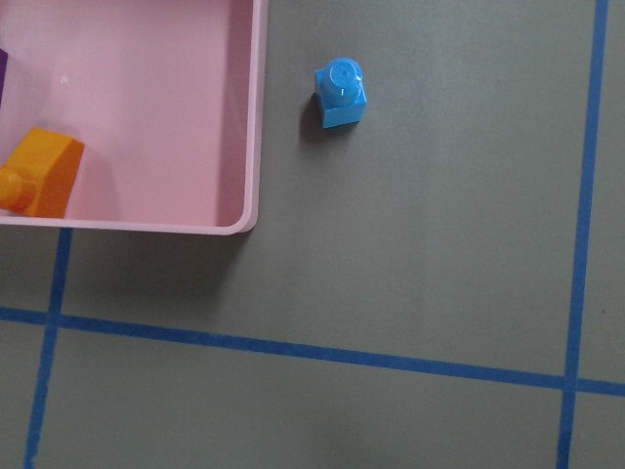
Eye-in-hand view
Can you estimate how wide the tiny blue cube at (339, 87) actually is in inches? -> 1.4
Which is farther away in this picture, the purple block at (3, 54) or the tiny blue cube at (339, 87)? -> purple block
